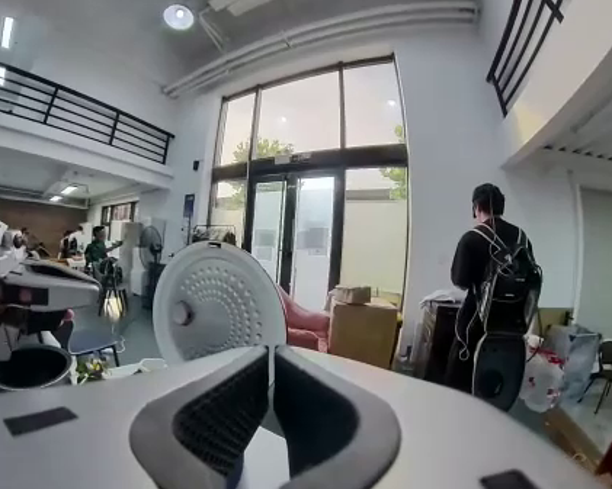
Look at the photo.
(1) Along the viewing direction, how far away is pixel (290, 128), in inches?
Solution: approximately 138.6 in
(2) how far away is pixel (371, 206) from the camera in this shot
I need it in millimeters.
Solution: approximately 3040 mm
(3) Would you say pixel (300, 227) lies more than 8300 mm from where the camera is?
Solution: no
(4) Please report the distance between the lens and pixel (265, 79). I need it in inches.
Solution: approximately 141.7 in
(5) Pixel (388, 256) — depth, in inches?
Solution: approximately 115.1 in
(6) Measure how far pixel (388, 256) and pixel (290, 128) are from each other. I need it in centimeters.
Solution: approximately 262.1 cm
